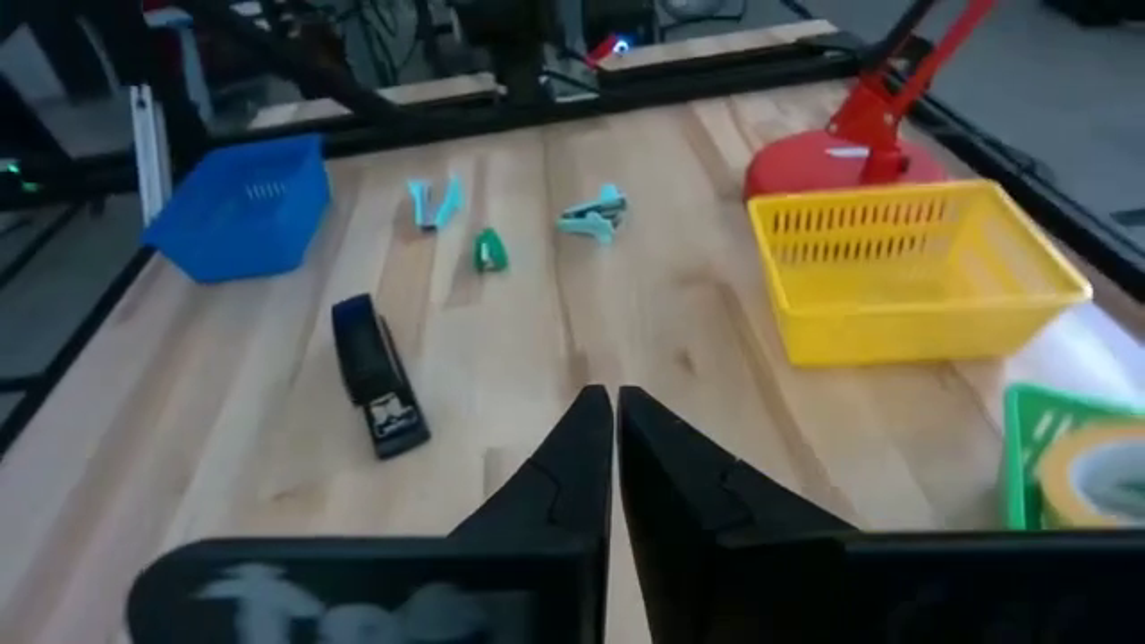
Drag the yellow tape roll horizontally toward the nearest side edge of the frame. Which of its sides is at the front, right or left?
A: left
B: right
B
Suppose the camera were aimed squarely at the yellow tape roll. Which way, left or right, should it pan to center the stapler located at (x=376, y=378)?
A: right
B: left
B
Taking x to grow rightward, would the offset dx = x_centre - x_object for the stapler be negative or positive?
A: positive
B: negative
A
